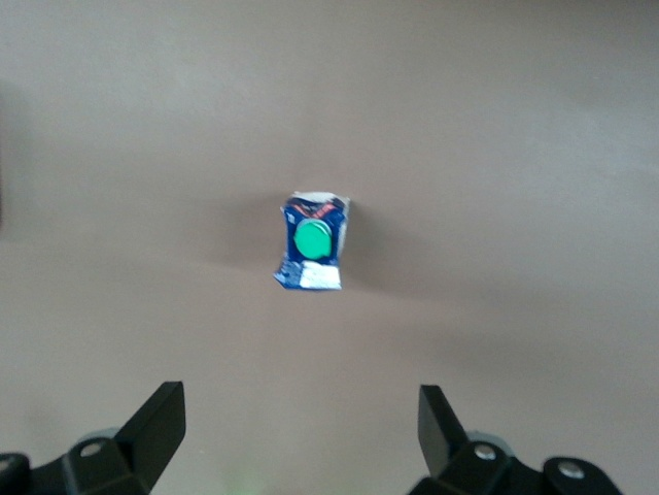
Judging from the image, how far is the spot at pixel 299,205 from the spot at pixel 568,270 in m? A rough figure will do.
Answer:
~0.40 meters
Please report the distance between the lens and the spot at pixel 591,207. (in m) A rough figure will do.
Answer:
~0.53 meters
What is the distance between the camera and the spot at pixel 320,263 in m? A rough figure will do.
Answer:
~0.37 meters
Checking: how far is the spot at pixel 591,207 from the spot at pixel 115,310 in m? A rough figure will do.
Answer:
~0.69 meters
From this vantage point, how far off is the spot at pixel 568,270 in m? A rough figure will do.
Answer:
~0.55 meters
